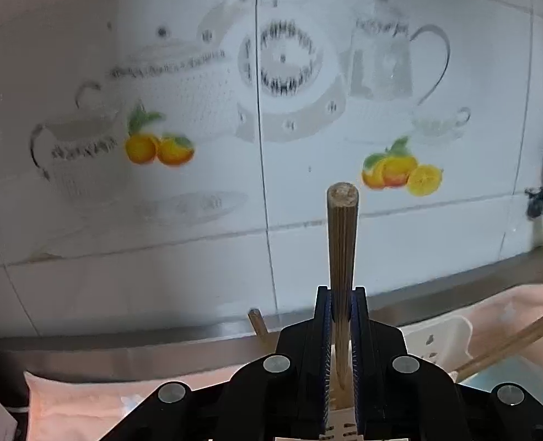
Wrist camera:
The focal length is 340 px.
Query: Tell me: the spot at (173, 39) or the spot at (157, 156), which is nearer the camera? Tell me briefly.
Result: The spot at (173, 39), by the look of it.
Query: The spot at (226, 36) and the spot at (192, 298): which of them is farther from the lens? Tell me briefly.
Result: The spot at (192, 298).
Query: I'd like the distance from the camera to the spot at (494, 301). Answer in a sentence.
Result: It's roughly 40.6cm from the lens.
